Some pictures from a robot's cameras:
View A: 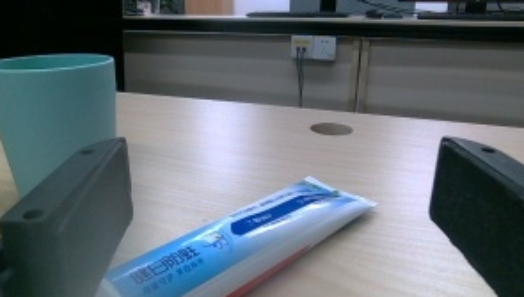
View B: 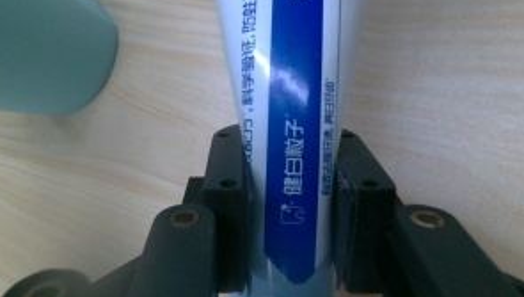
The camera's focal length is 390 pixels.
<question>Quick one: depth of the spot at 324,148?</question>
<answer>Approximately 8 centimeters</answer>
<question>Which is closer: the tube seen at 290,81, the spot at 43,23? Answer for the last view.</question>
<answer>The tube seen at 290,81</answer>
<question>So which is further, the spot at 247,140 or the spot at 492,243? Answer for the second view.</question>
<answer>The spot at 492,243</answer>
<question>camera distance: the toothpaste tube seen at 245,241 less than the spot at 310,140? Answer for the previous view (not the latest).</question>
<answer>Yes</answer>
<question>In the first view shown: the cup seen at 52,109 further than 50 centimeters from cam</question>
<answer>No</answer>
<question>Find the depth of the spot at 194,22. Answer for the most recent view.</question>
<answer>Approximately 18 centimeters</answer>
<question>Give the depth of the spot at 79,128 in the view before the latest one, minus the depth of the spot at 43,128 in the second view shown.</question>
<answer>4 centimeters</answer>
